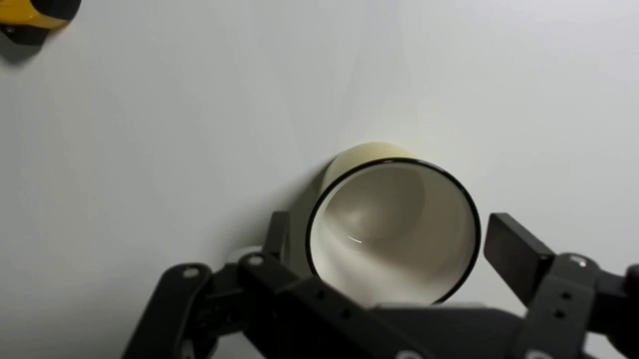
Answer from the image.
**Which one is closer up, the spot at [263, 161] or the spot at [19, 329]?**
The spot at [263, 161]

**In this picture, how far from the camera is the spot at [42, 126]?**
27.2 cm

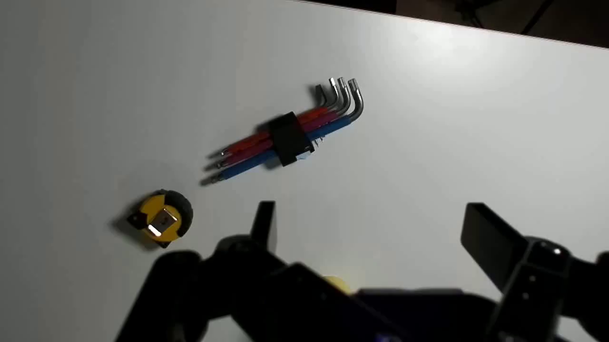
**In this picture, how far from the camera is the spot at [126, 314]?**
51.5 cm

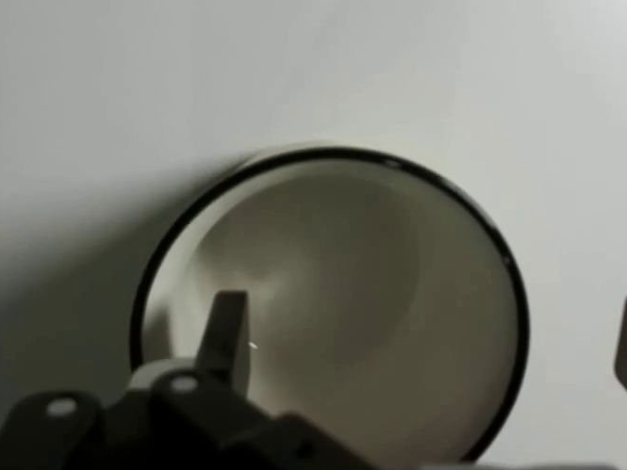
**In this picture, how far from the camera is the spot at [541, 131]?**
24.0 cm

